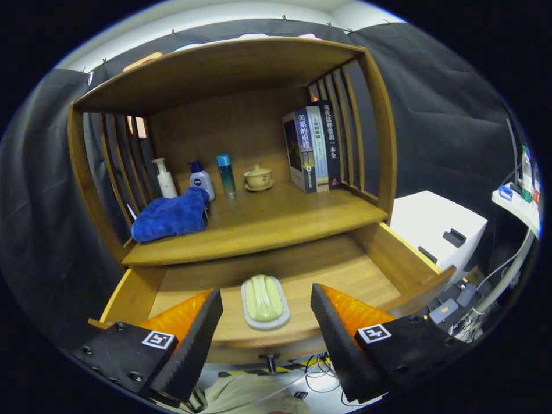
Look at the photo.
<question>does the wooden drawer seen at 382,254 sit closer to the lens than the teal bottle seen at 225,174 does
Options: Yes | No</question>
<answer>Yes</answer>
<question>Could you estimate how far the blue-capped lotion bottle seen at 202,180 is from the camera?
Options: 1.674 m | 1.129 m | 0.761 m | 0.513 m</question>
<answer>0.513 m</answer>
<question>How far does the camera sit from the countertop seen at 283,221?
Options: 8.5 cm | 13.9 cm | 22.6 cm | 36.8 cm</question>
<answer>36.8 cm</answer>
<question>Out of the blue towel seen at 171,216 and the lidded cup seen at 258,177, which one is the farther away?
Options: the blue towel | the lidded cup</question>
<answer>the lidded cup</answer>
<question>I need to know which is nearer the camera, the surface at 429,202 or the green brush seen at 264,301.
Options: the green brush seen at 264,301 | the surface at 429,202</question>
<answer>the green brush seen at 264,301</answer>
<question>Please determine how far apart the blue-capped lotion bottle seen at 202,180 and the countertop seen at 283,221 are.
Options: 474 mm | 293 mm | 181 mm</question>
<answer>293 mm</answer>
